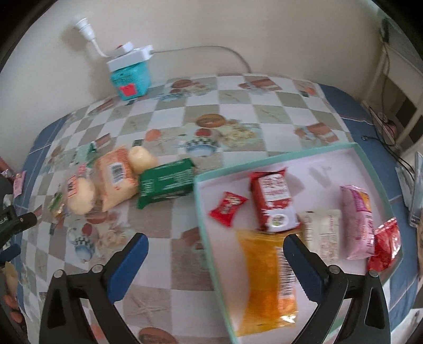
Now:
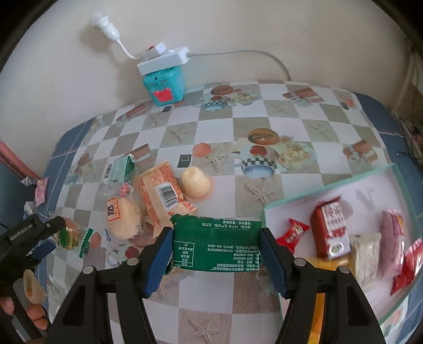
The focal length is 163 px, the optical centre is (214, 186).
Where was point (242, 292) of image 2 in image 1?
[179, 265]
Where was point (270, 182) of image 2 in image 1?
[210, 159]
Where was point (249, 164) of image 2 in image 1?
[193, 144]
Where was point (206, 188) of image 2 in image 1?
[149, 165]
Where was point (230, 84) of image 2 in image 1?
[190, 78]
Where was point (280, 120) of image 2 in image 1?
[230, 106]
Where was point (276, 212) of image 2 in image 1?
[214, 186]
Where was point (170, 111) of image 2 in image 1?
[133, 104]
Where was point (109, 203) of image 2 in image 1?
[69, 181]
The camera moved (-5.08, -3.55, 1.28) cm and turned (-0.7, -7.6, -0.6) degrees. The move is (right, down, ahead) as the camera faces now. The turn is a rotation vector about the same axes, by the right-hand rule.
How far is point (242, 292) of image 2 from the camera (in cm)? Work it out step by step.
Same point in image 1: (179, 265)
Lens distortion: too large to triangulate
Depth ≈ 15.9 cm
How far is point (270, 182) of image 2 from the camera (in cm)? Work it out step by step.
Same point in image 1: (210, 159)
Lens distortion: small
With the camera's turn undone = (210, 159) rotated by (0.7, 7.6, 0.6) degrees = (232, 157)
Shift in x = 232 − 270 = -38 px
Pixels from centre = 232 − 214 = 18 px
Depth = (focal length × move right − pixels from centre × move ahead) / shift = (163 × (-5.08) − 18 × 1.28) / (-38) = (-828.04 − 23.04) / (-38) = -851.08 / (-38) = 22.4 cm
